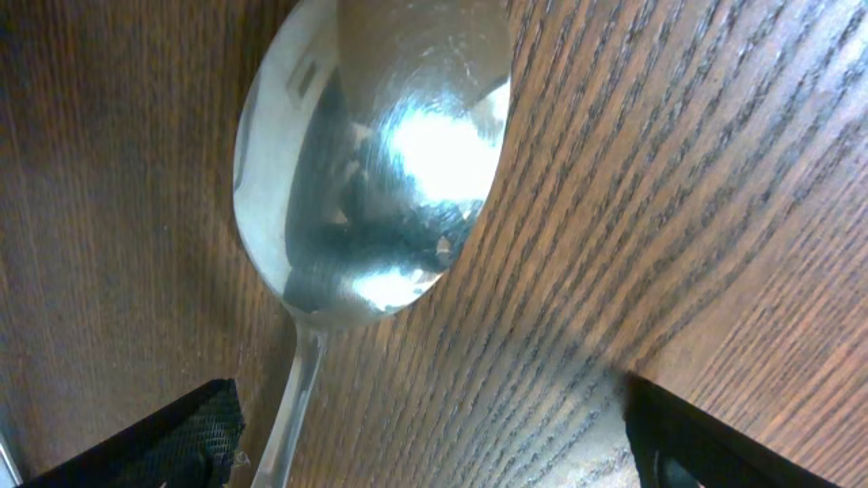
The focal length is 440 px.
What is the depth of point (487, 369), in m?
0.10
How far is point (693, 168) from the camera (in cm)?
7.3
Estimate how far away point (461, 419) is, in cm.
10.4
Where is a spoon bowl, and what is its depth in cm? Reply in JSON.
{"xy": [373, 151], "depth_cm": 6.8}
